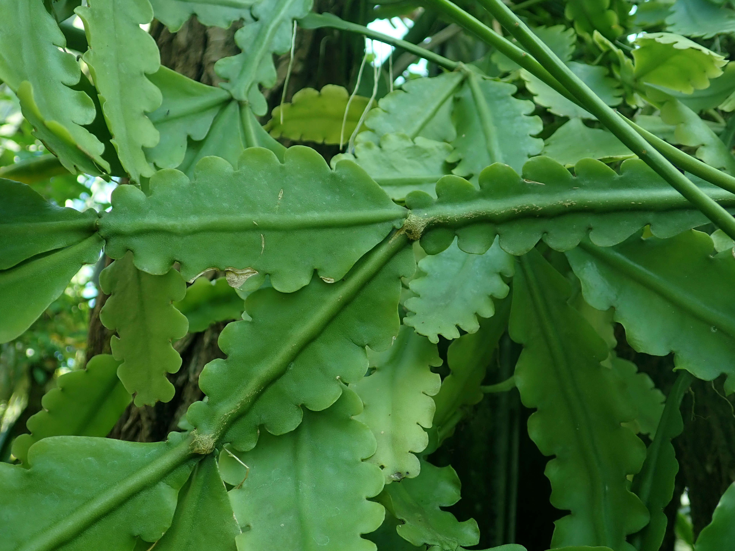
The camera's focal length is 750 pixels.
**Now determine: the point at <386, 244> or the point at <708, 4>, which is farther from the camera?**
The point at <708, 4>.

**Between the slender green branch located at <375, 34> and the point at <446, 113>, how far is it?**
5.9 centimetres.

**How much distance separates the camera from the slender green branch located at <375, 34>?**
38.0 centimetres.

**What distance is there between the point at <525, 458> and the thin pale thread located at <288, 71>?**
23.0 centimetres.

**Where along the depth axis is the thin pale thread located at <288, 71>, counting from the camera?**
38.6 centimetres.

